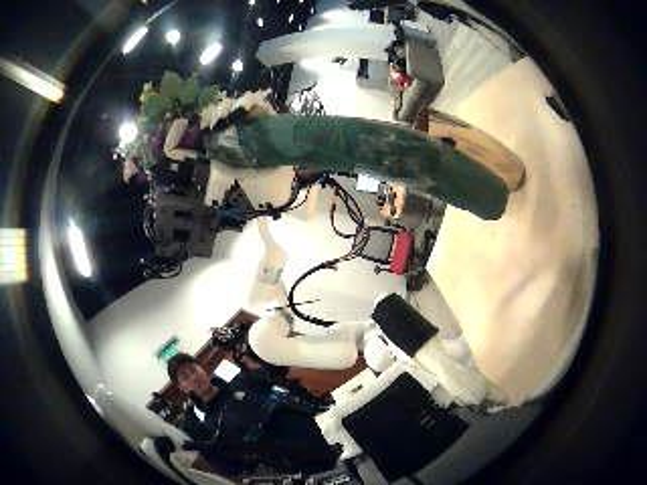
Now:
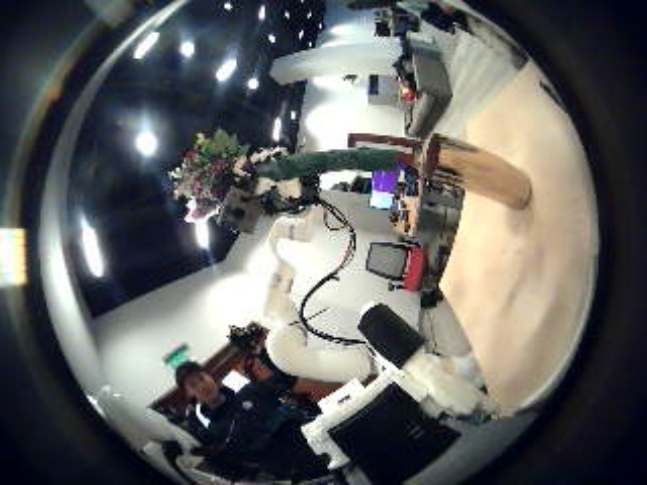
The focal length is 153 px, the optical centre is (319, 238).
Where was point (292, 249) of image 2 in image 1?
[280, 231]
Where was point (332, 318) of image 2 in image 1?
[320, 302]
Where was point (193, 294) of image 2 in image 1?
[179, 285]
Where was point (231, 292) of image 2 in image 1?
[218, 280]
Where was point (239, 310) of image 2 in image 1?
[227, 298]
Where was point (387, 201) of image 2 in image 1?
[373, 185]
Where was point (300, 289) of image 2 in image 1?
[290, 275]
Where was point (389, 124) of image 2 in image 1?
[377, 108]
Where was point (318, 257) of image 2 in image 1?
[304, 242]
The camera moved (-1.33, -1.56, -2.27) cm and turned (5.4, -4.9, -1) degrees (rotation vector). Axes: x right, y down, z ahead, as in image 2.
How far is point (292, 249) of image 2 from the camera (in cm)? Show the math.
Match in image 1: (280, 231)
Lens distortion: small
Corrected for the turn = (280, 231) rotated by (-5.4, 4.9, 1) degrees = (294, 245)
Disparity in y = 245 - 249 = -4 px, too small to triangulate
Estimated depth ≈ 250.6 cm
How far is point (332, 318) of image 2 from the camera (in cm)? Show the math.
Match in image 1: (320, 302)
Lens distortion: small
Corrected for the turn = (320, 302) rotated by (-5.4, 4.9, 1) degrees = (332, 320)
Disparity in y = 320 - 318 = 2 px, too small to triangulate
Estimated depth ≈ 185.2 cm
